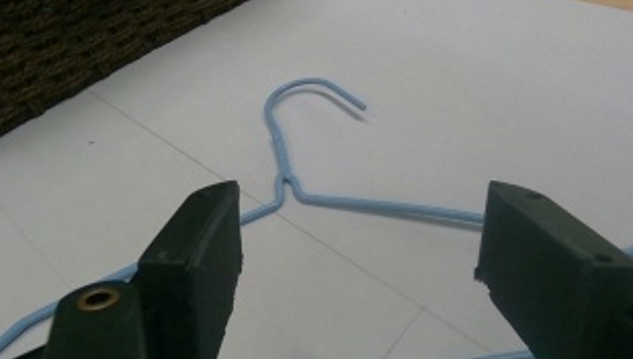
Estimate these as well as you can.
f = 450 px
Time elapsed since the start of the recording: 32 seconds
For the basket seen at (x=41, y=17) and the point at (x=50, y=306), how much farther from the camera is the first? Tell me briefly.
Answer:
I'd say 8.8 centimetres.
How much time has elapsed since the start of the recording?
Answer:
32 seconds
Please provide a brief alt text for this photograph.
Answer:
Blue hanger between dark gripper jaws
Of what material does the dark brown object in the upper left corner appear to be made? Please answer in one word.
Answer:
Wicker
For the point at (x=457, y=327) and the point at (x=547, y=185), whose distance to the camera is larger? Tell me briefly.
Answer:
I'd go with the point at (x=547, y=185).
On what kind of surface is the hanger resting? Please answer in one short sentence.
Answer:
The hanger is resting on a flat white surface.
